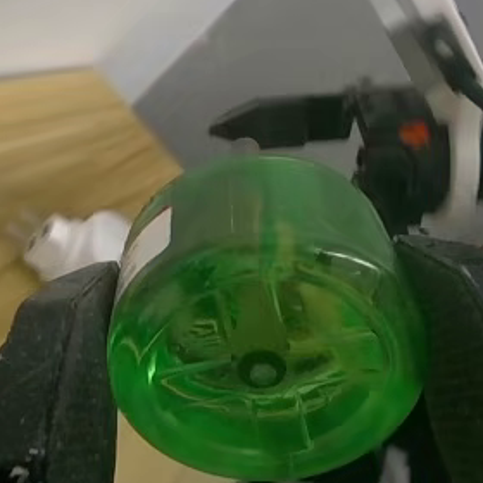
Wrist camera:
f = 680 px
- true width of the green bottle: 4 cm
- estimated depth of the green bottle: 9 cm
